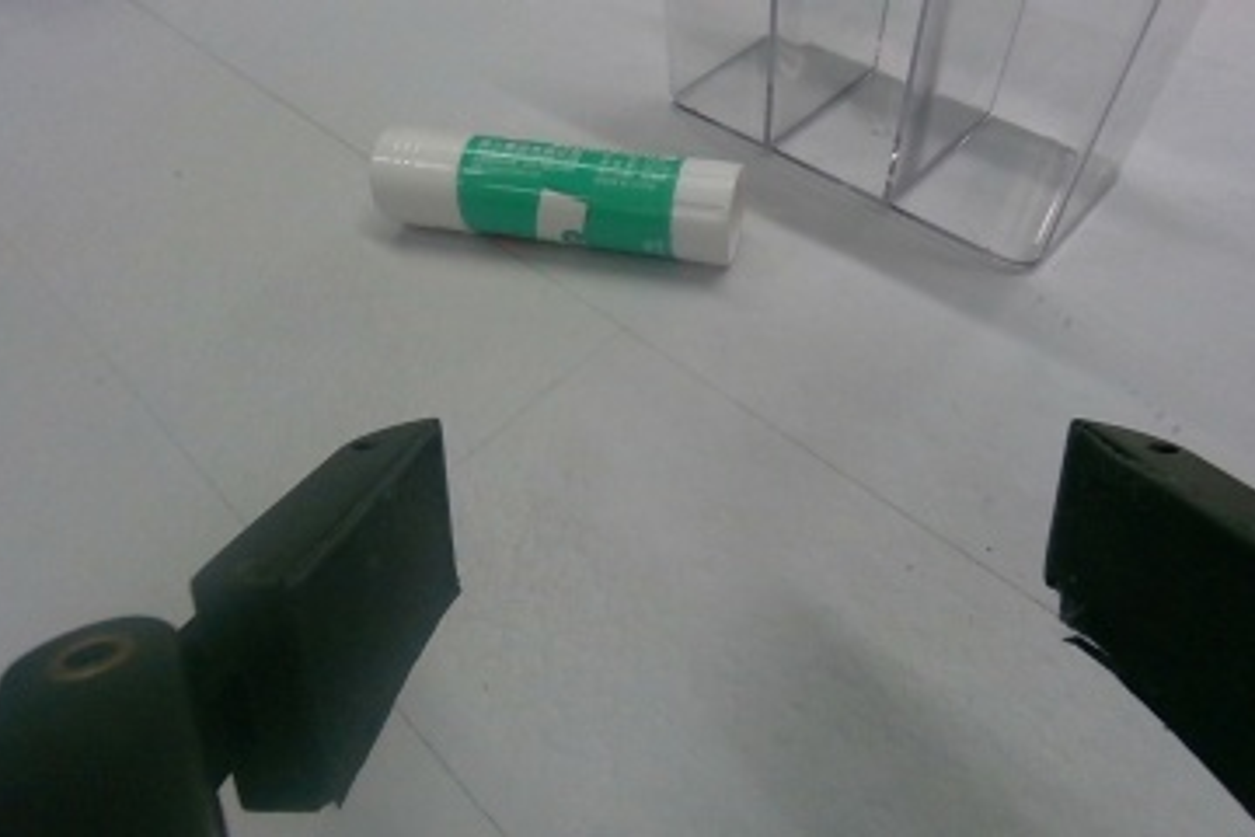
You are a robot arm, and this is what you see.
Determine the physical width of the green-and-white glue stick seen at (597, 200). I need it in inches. approx. 0.9 in
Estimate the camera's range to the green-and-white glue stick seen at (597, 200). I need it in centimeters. approx. 18.6 cm
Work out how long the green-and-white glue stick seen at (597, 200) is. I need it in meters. approx. 0.097 m
